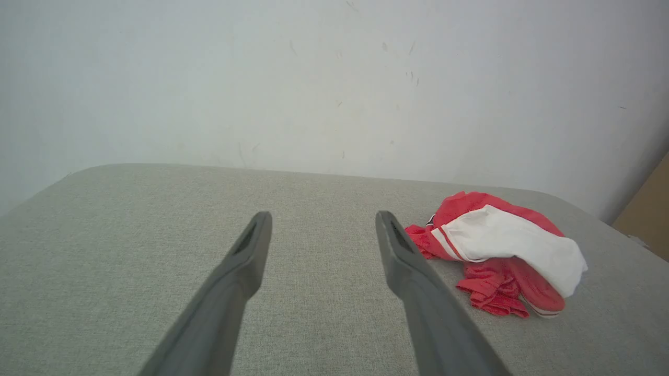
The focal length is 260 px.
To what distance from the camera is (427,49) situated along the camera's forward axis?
0.59 meters

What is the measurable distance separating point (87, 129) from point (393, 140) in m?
0.77

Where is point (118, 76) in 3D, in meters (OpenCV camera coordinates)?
(-0.485, -0.277, 0.553)

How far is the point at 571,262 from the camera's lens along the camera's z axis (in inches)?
9.82

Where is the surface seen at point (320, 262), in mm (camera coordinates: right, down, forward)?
(-17, 73, 299)

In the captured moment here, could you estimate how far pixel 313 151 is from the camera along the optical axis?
0.69 metres

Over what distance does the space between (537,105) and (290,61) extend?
668 millimetres

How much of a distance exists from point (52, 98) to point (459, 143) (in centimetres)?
102.7

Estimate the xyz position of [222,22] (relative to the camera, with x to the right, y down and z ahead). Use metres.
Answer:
(-0.236, -0.373, 0.524)

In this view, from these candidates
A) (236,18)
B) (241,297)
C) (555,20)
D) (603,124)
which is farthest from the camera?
(603,124)

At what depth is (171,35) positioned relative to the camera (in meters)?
0.53

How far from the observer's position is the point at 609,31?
602 millimetres

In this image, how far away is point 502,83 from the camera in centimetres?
64.9

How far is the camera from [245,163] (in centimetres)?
68.9

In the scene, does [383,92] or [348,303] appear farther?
[383,92]

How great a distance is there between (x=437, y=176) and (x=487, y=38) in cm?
36.2

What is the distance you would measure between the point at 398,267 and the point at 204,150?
2.291 ft

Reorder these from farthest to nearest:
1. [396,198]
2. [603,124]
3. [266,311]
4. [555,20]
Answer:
[603,124] → [555,20] → [396,198] → [266,311]

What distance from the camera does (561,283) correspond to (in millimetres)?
238

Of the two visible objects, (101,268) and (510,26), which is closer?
(101,268)

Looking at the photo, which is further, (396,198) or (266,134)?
(266,134)

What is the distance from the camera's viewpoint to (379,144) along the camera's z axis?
700 millimetres

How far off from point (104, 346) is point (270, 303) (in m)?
0.14
